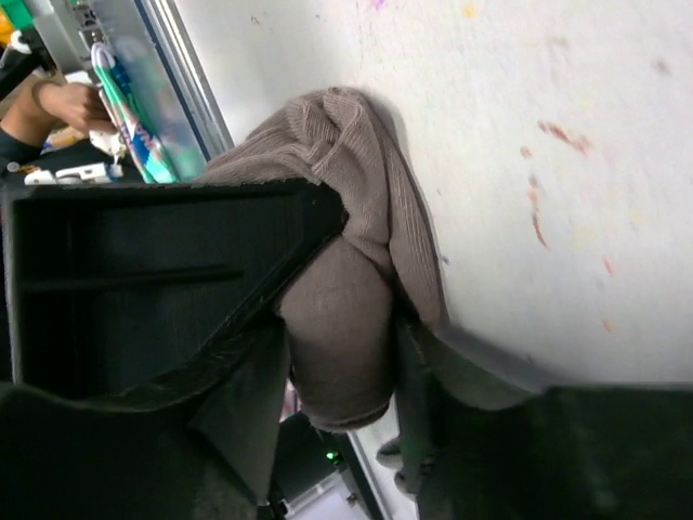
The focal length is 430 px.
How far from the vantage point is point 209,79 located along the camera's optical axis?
240mm

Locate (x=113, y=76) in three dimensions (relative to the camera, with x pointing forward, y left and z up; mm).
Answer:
(594, 341, 255)

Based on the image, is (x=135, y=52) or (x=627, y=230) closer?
(x=627, y=230)

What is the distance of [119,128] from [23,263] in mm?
609

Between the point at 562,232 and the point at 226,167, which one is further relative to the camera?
the point at 226,167

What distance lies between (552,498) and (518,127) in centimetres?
5.8

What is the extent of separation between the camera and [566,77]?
0.062 m

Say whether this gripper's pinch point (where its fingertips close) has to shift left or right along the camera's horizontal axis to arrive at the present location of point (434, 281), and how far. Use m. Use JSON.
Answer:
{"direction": "right", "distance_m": 0.027}

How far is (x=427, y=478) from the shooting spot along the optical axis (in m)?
0.082

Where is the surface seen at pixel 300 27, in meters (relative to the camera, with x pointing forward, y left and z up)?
(0.123, 0.016, 0.067)

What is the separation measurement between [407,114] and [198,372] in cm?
7.3

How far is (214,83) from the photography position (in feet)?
0.761

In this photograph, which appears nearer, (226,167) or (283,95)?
(226,167)

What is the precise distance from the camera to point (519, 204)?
0.081m

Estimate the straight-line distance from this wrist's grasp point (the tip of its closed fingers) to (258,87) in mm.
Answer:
99

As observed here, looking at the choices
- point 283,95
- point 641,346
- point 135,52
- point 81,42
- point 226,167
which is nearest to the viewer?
point 641,346

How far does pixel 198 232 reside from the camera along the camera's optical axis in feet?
0.398

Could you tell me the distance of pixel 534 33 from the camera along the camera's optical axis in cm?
6.3

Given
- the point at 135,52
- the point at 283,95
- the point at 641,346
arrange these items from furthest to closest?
1. the point at 135,52
2. the point at 283,95
3. the point at 641,346

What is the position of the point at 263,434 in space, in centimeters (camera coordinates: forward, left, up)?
(11.2, 2.4, -4.7)

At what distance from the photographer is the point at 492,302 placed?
10.3cm

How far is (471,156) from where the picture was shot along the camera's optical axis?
0.087m

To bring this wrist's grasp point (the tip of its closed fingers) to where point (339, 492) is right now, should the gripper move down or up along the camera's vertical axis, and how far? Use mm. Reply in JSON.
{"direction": "down", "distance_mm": 347}

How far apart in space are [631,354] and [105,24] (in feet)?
2.167

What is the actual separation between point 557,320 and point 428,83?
0.181 feet

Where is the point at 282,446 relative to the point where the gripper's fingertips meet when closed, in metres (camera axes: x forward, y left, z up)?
(0.210, 0.057, -0.142)

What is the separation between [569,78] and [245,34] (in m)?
0.139
